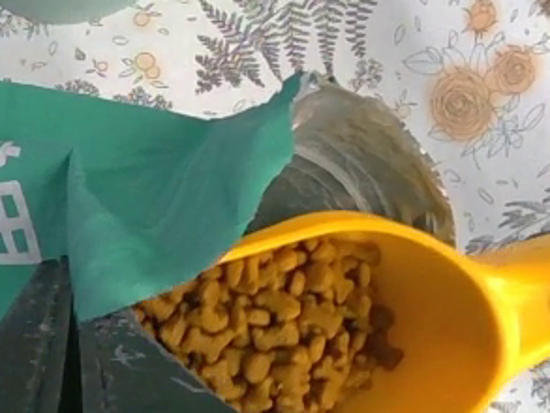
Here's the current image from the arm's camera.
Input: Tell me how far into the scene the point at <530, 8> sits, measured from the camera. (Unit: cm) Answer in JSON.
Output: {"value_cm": 53.9}
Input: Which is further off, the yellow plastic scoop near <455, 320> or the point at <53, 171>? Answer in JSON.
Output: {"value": "yellow plastic scoop near <455, 320>"}
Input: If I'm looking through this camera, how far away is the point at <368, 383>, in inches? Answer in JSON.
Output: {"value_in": 8.4}
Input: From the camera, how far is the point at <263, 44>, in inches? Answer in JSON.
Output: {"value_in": 18.8}
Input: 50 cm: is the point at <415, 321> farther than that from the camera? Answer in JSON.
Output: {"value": false}
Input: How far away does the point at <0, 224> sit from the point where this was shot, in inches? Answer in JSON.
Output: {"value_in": 5.9}
